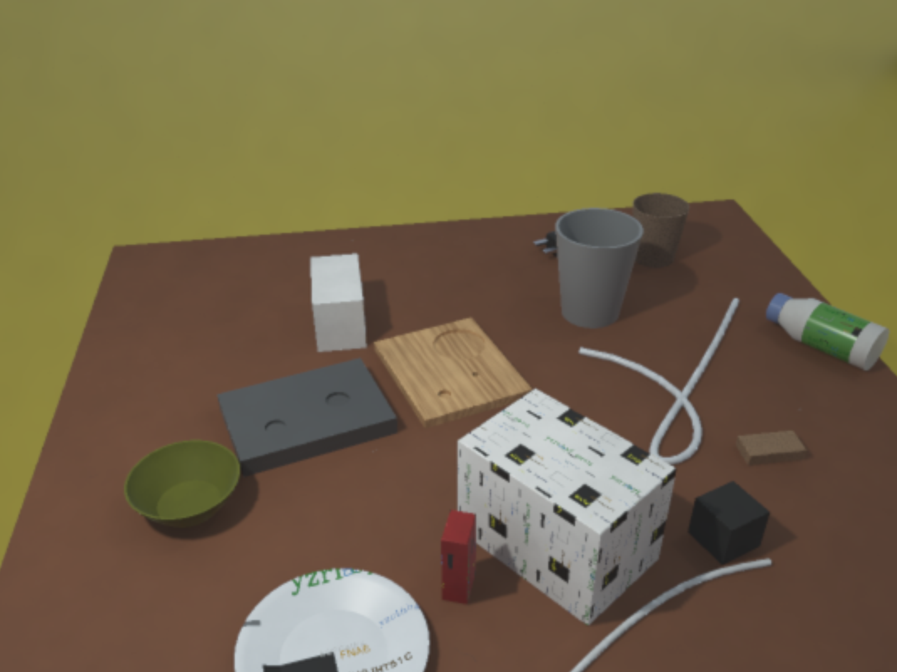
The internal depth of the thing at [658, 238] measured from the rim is 65 mm.
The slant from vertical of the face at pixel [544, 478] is 90 degrees.
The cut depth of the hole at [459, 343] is 4 mm.
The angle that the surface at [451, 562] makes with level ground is 90 degrees.
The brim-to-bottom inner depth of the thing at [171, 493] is 28 mm.
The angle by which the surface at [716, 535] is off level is 90 degrees.
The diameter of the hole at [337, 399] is 22 mm.
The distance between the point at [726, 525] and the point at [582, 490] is 128 mm.
